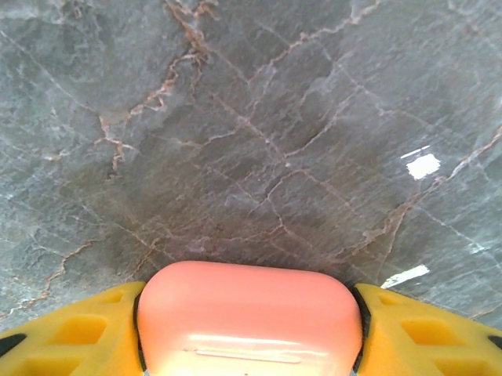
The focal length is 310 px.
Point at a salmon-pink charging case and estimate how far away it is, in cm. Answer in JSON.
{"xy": [213, 319], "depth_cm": 7.0}
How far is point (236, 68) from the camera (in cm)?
6.5
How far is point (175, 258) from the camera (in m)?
0.089
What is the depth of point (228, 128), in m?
0.071
